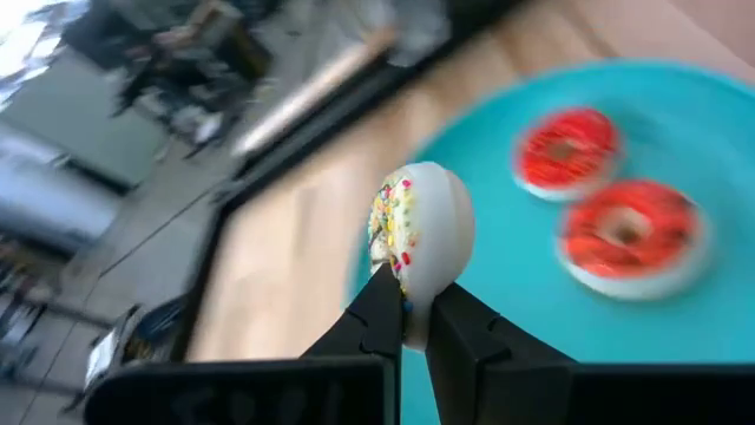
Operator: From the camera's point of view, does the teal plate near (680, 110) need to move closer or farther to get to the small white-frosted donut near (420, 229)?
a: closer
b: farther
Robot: a: closer
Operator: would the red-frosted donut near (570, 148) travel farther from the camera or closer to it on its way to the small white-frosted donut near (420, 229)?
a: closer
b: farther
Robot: a: closer
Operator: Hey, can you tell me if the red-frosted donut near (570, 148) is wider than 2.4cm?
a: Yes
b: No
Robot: a: Yes
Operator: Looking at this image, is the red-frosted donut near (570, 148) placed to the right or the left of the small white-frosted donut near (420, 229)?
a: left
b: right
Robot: b: right
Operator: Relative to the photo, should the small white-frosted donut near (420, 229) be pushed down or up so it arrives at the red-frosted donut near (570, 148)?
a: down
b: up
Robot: b: up
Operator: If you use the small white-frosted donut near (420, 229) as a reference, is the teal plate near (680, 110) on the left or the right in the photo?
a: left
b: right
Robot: b: right
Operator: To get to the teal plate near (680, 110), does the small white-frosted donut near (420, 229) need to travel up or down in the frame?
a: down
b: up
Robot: b: up
